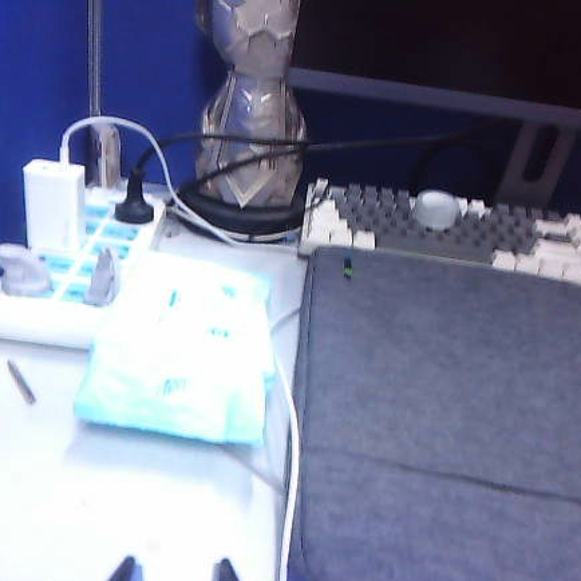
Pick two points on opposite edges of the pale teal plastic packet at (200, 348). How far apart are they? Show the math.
Physical size ≈ 11.4 cm
Endpoints: (97, 331), (272, 361)
Size in the image = √((272 - 97)² + (361 - 331)²) = 178 px
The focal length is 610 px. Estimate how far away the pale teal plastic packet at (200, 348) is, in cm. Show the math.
Distance = focal length × physical size / size in the image = 610 × 11.4 / 178 = 39.1 cm
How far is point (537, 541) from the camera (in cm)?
32.3
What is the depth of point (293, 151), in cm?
64.5
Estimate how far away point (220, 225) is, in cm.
67.1
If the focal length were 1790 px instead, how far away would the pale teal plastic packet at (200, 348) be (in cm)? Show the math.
Distance = focal length × physical size / size in the image = 1790 × 11.4 / 178 = 114.6 cm
